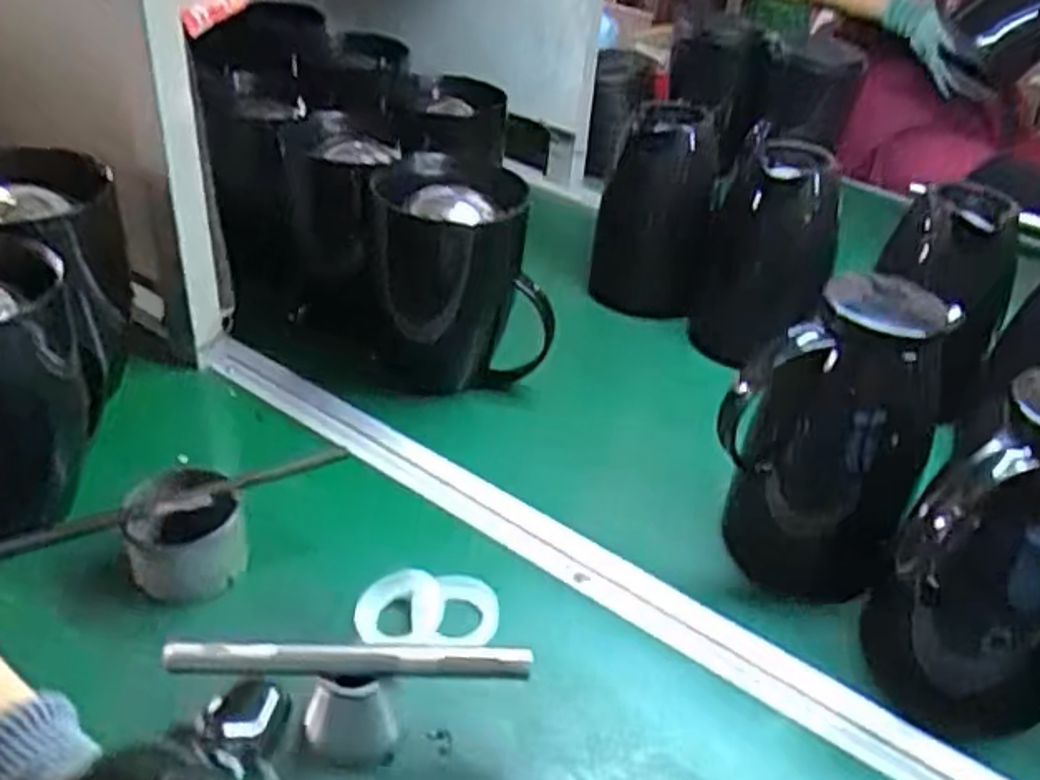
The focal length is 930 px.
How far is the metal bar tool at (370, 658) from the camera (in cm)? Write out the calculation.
Edges: (160, 658), (532, 663)
True size across the line of sight ≈ 20.7 cm
Apparent size = √((532 - 160)² + (663 - 658)²) = 372 px
Depth = focal length × true size / apparent size = 930 × 20.7 / 372 = 51.8 cm
